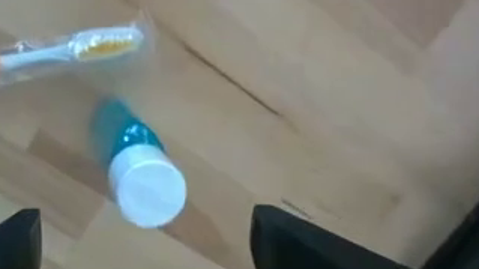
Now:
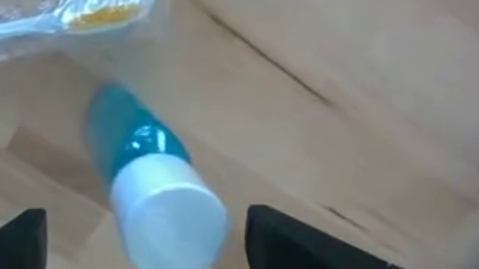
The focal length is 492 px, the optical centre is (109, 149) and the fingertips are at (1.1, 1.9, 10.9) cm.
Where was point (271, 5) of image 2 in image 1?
[233, 40]
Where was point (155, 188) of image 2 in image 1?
[136, 164]
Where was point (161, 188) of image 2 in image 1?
[140, 164]
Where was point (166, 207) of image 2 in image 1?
[144, 178]
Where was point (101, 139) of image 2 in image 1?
[101, 140]
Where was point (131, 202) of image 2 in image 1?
[123, 176]
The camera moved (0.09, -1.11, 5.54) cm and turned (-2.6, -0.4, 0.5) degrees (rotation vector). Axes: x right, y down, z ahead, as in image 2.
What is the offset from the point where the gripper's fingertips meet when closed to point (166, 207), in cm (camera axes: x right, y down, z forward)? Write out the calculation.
Match in image 1: (144, 178)
Lens distortion: small
Without the rotation = (144, 178) rotated by (2.6, 0.4, -0.5) degrees = (148, 155)
Disparity in y = 155 − 207 = -52 px
Pixels from centre = 155 − 149 = 6 px
Depth = (focal length × move down − pixels from centre × move ahead) ÷ disparity = (492 × (-1.11) − 6 × 5.54) ÷ (-52) = (-546.12 − 33.24) ÷ (-52) = -579.36 ÷ (-52) = 11.1 cm
Right of the camera = (x − centre x) × depth ÷ focal length = (166 − 109) × 11.1 ÷ 492 = 1.3 cm
Down from the camera = (y − centre y) × depth ÷ focal length = (207 − 149) × 11.1 ÷ 492 = 1.3 cm
From the fingertips = (right, down, depth) − fingertips = (1.3, 1.3, 11.1) − (1.1, 1.9, 10.9) = (0.2, -0.6, 0.2) cm
Would closing now pinch that exact spot? yes
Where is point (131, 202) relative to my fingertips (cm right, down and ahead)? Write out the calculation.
Match in image 1: (123, 176)
Lens distortion: small
Without the rotation = (123, 176) rotated by (2.6, 0.4, -0.5) degrees = (127, 154)
Disparity in y = 154 − 202 = -48 px
Pixels from centre = 154 − 149 = 5 px
Depth = (focal length × move down − pixels from centre × move ahead) ÷ disparity = (492 × (-1.11) − 5 × 5.54) ÷ (-48) = (-546.12 − 27.7) ÷ (-48) = -573.82 ÷ (-48) = 12.0 cm
Right of the camera = (x − centre x) × depth ÷ focal length = (131 − 109) × 12.0 ÷ 492 = 0.5 cm
Down from the camera = (y − centre y) × depth ÷ focal length = (202 − 149) × 12.0 ÷ 492 = 1.3 cm
From the fingertips = (right, down, depth) − fingertips = (0.5, 1.3, 12.0) − (1.1, 1.9, 10.9) = (-0.6, -0.6, 1.1) cm
Would closing now pinch that exact spot? maybe
